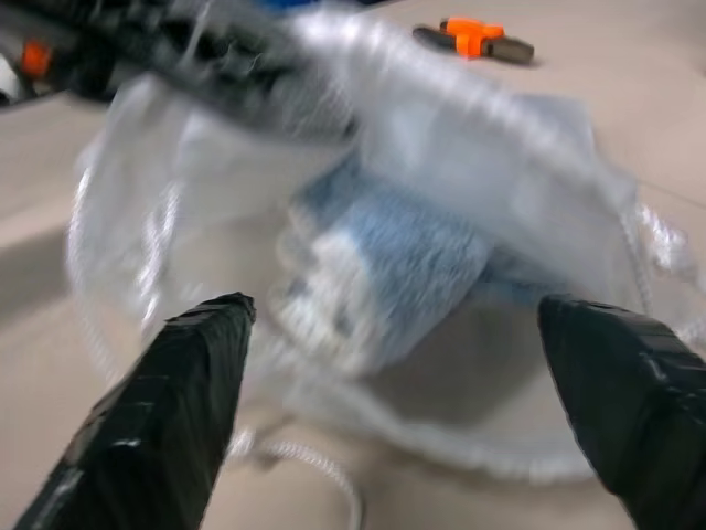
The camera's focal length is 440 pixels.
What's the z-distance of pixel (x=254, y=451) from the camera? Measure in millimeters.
139 mm

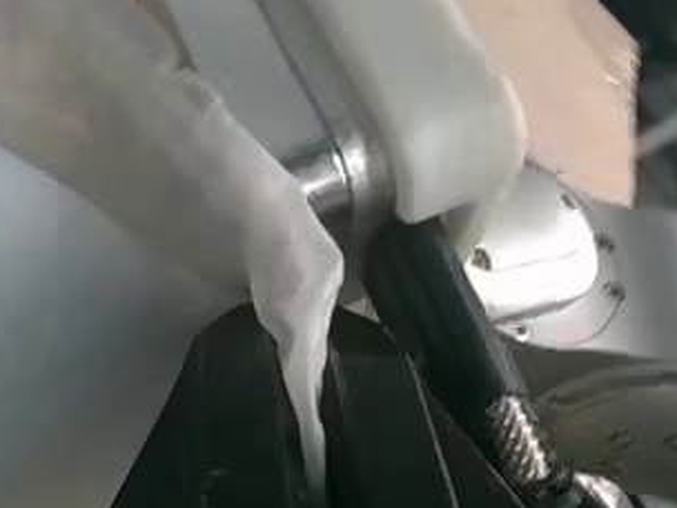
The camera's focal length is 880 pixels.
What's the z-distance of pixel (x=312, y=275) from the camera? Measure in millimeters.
80 mm

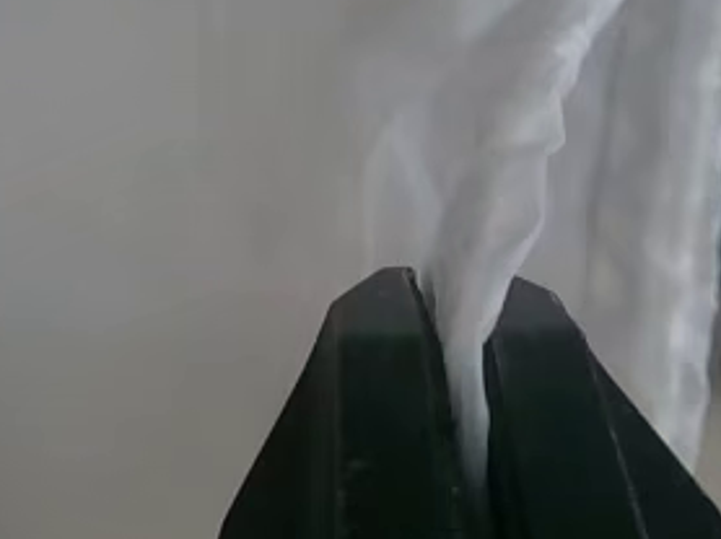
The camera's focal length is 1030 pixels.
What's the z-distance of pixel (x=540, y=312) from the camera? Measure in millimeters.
77 mm

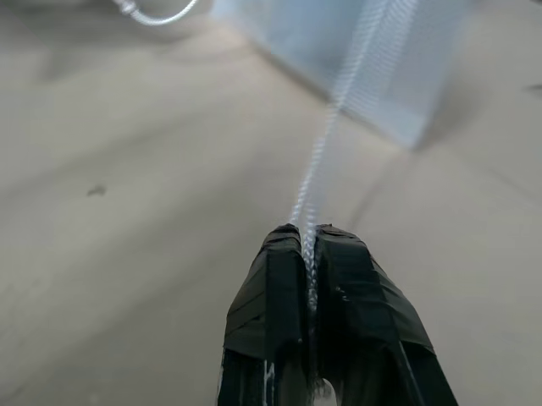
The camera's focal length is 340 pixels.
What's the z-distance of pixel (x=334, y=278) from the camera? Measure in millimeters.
65 mm

